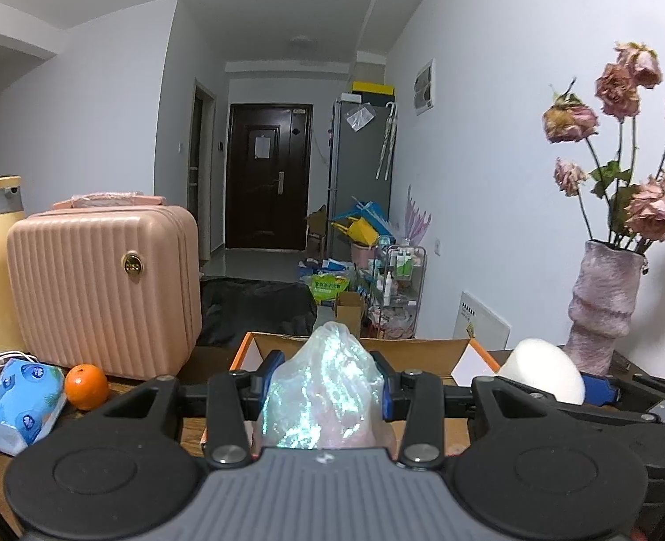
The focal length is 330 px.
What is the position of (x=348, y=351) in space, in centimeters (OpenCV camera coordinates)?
(0.6, 2.9, 11.7)

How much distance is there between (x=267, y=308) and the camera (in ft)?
3.914

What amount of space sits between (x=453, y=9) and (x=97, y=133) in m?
2.801

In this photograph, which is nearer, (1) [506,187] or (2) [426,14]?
(1) [506,187]

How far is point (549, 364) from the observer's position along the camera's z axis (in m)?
0.154

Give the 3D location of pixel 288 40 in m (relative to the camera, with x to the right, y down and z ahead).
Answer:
(-0.496, -2.686, 3.160)

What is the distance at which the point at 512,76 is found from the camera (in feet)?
3.185

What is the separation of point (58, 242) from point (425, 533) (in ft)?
1.537

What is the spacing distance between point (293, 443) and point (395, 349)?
0.384 meters

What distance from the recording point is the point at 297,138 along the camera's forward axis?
14.421ft

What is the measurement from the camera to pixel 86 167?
7.071 feet

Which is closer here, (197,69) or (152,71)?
(152,71)

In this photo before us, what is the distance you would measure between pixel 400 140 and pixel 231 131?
2749 mm

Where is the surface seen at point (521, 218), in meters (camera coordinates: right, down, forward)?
(0.675, -0.188, 1.030)

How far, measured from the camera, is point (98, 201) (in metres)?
0.377

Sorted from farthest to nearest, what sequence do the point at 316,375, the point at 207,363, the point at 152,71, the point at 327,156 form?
the point at 327,156 > the point at 152,71 > the point at 207,363 > the point at 316,375

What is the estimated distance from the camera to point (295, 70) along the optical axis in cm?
389.7

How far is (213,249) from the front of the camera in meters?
4.386

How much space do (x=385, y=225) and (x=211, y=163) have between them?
8.391ft

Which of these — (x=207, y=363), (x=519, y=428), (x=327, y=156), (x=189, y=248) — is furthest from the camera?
(x=327, y=156)

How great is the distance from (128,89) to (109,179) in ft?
2.560

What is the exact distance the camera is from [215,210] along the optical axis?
418.0 centimetres

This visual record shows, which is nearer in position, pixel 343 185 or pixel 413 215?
pixel 413 215
